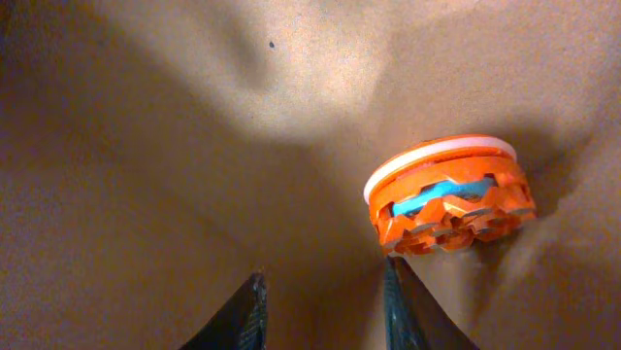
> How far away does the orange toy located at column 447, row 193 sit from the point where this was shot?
around 9.6 cm
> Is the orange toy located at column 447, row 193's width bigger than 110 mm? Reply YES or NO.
NO
